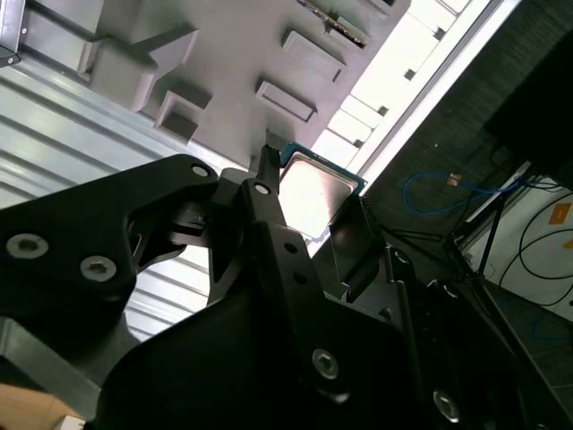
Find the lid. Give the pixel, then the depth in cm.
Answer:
(313, 192), 14.6 cm

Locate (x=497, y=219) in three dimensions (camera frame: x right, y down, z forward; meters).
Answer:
(0.708, 0.020, 1.176)

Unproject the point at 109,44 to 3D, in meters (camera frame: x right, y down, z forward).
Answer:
(-0.092, -0.088, 0.183)

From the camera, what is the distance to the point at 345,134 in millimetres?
360

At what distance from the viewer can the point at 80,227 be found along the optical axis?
0.070 metres

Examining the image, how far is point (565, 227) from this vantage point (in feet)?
4.210

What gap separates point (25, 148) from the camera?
0.367 m

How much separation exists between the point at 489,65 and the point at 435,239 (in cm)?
67.5

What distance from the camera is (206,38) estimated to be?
0.305 metres

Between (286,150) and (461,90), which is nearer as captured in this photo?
(286,150)

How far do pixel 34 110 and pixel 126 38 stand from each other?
128 mm

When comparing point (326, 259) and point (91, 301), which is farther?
point (326, 259)

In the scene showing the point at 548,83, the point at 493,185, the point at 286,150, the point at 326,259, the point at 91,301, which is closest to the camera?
the point at 91,301

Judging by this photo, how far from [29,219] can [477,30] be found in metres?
0.362

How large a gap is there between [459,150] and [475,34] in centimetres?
108.9

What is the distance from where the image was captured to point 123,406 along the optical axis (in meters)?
0.052

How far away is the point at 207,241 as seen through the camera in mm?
111

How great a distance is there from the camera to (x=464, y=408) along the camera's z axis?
69 millimetres
